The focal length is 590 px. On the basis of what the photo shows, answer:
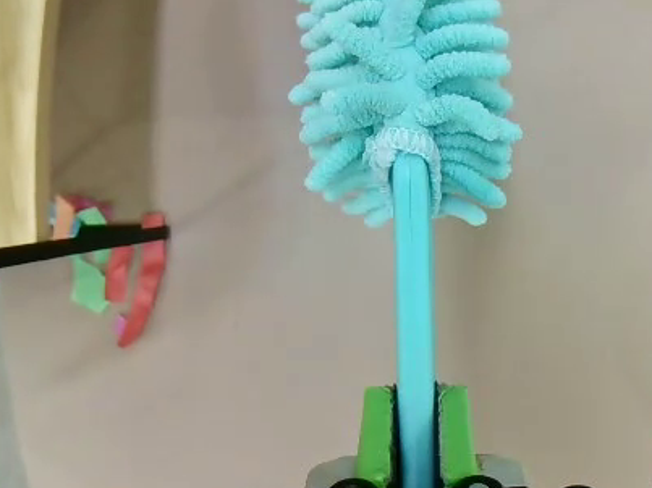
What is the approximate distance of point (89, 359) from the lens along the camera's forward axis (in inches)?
19.52

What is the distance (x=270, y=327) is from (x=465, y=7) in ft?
1.092

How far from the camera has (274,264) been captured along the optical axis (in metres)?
0.443

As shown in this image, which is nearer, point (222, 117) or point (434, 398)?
point (434, 398)

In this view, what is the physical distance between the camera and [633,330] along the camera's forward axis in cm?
38.3

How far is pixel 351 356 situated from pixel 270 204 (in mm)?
129

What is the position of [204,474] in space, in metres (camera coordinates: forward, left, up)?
(0.478, 0.109, -0.198)

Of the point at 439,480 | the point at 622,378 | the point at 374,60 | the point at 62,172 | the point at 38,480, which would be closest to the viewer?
the point at 439,480

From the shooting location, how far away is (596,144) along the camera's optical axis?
37.9 cm

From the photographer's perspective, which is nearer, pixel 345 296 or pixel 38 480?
pixel 345 296

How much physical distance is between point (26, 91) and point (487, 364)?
0.358 meters

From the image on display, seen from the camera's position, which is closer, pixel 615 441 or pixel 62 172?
pixel 615 441

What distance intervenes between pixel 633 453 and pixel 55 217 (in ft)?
1.697

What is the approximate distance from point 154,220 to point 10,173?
0.162 metres

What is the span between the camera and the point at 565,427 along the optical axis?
1.317 feet

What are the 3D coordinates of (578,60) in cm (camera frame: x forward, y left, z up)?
(37.6, -17.6, 13.2)

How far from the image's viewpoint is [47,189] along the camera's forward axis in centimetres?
31.9

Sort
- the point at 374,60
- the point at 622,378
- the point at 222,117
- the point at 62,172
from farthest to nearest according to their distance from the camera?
1. the point at 62,172
2. the point at 222,117
3. the point at 622,378
4. the point at 374,60

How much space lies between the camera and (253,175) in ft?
1.447

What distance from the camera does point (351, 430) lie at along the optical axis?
44.1 cm

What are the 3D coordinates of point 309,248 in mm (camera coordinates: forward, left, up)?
(435, 12, -3)

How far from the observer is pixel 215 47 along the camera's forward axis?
44.0cm

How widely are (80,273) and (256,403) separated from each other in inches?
7.54
